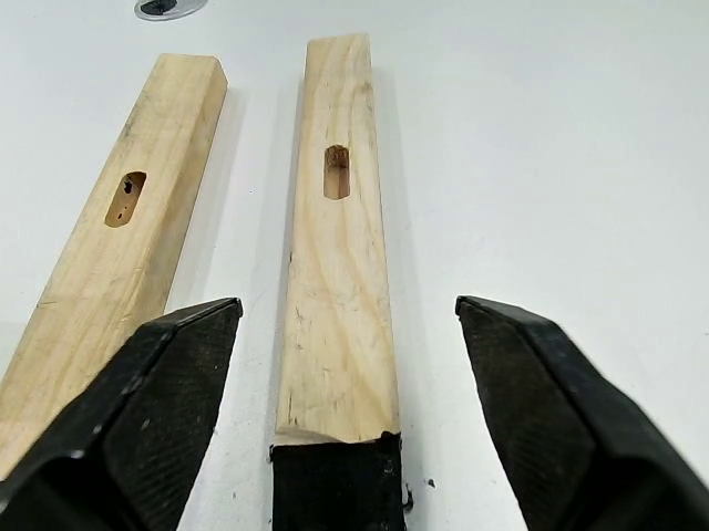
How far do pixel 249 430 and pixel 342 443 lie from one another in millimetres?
39

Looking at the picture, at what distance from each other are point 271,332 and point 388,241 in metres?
0.063

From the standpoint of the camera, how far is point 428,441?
0.111m

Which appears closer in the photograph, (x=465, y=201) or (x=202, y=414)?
(x=202, y=414)

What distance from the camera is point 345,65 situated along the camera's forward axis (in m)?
0.175

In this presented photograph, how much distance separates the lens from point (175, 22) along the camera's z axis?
0.245 metres

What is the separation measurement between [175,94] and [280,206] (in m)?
0.081

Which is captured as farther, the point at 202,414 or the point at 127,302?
the point at 127,302

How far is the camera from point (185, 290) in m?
0.141

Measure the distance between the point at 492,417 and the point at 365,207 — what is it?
0.278 feet

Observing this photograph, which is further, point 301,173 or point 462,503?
point 301,173

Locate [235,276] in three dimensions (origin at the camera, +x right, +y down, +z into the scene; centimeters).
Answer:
(-5.0, -0.5, 14.4)

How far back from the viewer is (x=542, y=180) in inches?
6.42

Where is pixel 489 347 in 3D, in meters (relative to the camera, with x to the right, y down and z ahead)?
(0.033, 0.015, 0.082)

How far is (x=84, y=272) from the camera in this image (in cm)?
12.1

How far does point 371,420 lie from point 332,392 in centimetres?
1.4

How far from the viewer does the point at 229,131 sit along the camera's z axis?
188 mm

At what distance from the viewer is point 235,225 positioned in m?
0.157

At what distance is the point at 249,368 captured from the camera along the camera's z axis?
0.408 feet

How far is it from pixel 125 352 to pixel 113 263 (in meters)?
0.076

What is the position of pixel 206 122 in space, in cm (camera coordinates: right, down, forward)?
(-7.3, -8.3, 17.0)

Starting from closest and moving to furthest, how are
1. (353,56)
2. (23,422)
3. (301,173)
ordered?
(23,422)
(301,173)
(353,56)

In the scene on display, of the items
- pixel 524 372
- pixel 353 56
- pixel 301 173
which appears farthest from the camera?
pixel 353 56
